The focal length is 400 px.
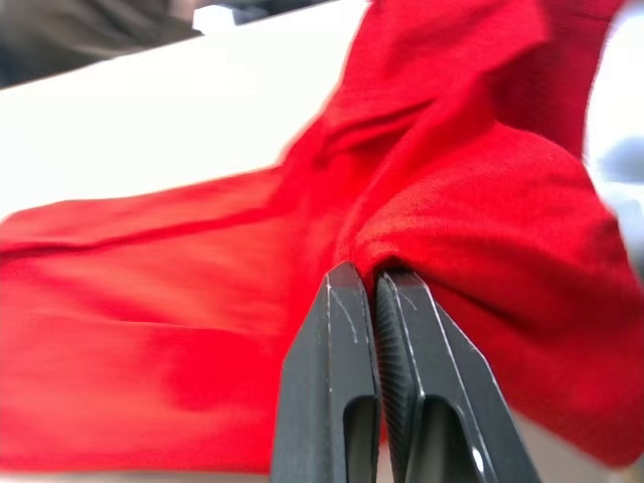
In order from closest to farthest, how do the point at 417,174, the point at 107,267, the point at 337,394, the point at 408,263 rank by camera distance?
the point at 337,394 < the point at 408,263 < the point at 417,174 < the point at 107,267

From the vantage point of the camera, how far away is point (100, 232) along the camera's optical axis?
8.96 inches

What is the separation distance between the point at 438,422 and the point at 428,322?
0.02 m

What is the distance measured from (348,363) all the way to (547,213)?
71 millimetres

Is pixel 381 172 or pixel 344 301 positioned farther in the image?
pixel 381 172

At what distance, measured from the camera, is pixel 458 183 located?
0.10 metres

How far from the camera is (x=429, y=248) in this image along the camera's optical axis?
0.09m

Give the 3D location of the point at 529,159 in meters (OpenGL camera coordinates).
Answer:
(0.058, 0.023, -0.109)

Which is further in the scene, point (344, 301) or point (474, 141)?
point (474, 141)

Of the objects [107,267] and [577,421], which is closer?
[577,421]

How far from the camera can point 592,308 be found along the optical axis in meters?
0.10

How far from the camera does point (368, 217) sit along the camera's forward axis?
109 millimetres

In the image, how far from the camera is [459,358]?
0.06 metres

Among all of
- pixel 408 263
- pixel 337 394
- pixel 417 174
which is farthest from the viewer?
pixel 417 174

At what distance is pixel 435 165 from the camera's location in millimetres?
118

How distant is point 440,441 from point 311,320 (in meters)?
0.03

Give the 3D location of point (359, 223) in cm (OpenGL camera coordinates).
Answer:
(1.0, 0.5, -11.2)

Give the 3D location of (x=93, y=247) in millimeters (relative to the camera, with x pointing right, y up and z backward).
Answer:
(-132, -4, -225)

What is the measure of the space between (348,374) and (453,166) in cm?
7.2

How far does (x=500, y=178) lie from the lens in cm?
10.2

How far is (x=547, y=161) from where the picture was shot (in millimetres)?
109

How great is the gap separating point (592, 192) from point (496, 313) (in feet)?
0.15
